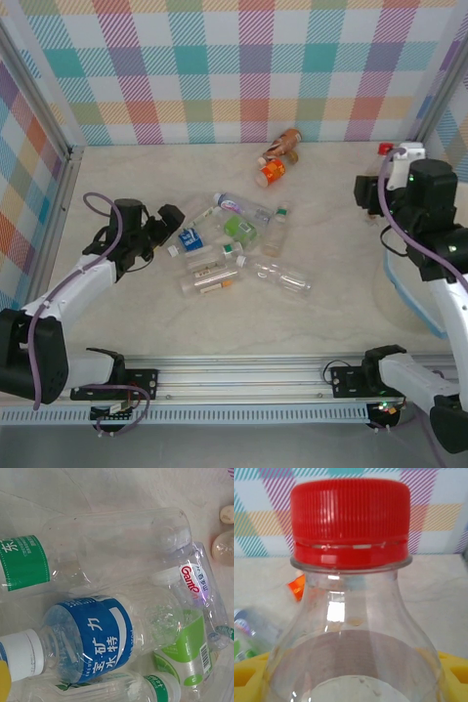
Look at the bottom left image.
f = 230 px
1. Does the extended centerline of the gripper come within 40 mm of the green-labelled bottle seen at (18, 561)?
Nope.
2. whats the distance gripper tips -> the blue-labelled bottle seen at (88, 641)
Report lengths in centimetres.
6.5 cm.
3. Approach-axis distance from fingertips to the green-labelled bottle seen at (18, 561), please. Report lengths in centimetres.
6.3 cm.
